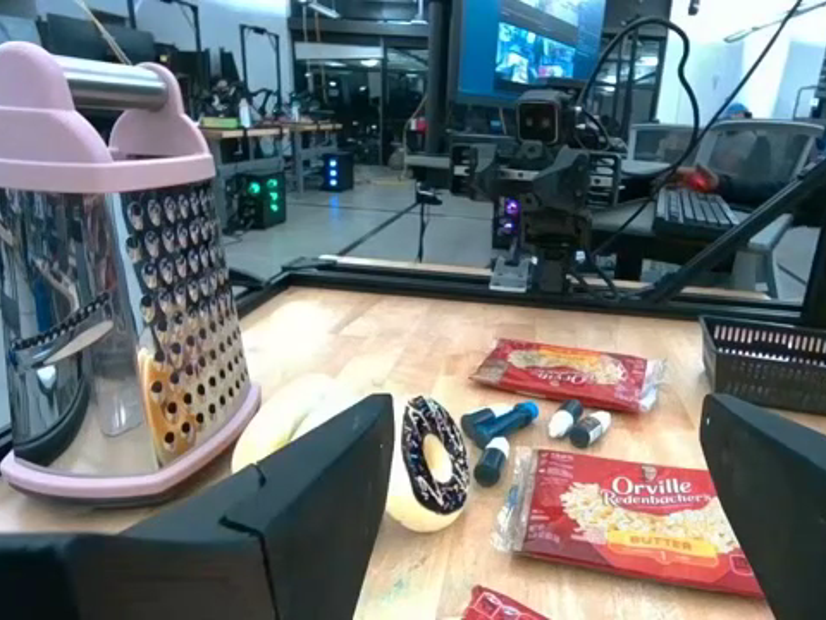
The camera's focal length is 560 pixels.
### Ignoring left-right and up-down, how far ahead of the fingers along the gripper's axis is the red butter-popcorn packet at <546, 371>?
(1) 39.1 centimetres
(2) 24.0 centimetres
(1) 39.1 centimetres

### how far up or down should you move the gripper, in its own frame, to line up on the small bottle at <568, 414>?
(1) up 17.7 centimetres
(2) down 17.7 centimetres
(2) down 17.7 centimetres

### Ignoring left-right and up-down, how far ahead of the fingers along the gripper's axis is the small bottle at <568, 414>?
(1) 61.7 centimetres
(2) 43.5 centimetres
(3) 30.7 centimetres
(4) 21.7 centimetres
(3) 30.7 centimetres

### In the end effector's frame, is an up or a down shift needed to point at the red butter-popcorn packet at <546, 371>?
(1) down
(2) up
(1) down

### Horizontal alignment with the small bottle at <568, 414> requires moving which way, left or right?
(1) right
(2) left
(1) right

